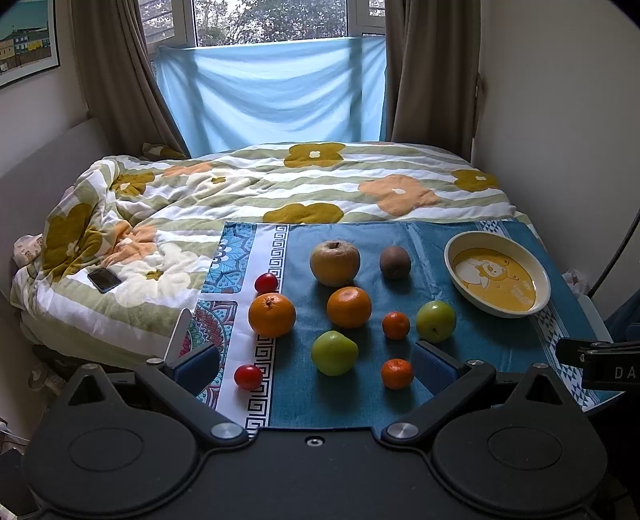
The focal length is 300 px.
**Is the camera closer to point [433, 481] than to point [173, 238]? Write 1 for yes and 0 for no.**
1

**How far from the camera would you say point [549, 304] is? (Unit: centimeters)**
~38.8 cm.

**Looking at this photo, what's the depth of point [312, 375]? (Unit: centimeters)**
~33.8 cm.

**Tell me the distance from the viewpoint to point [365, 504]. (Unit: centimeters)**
~4.1 cm.

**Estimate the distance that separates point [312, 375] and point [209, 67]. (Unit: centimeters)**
~166.9 cm.

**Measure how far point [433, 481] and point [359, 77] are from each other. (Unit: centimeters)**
~176.9 cm.

